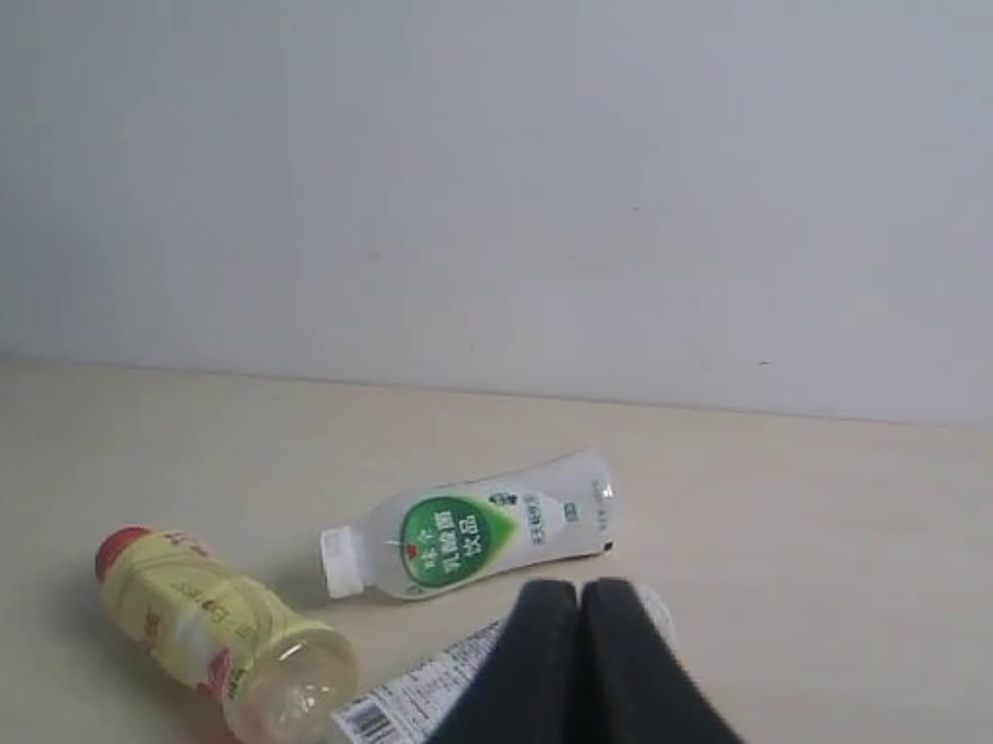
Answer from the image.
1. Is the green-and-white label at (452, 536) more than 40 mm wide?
yes
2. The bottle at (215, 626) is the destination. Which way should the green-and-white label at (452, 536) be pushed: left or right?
left
